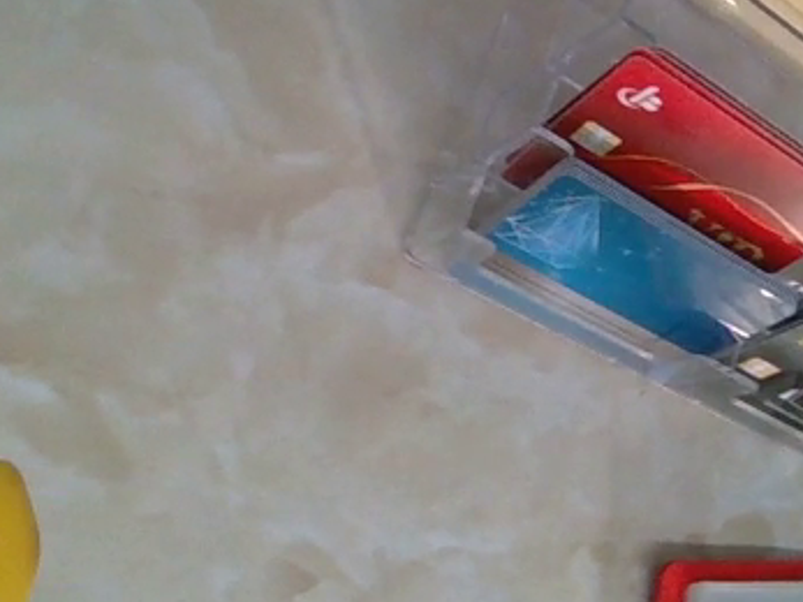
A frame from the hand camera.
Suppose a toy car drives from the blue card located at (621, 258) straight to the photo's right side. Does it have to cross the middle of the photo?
no
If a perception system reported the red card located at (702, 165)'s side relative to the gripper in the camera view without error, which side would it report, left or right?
right
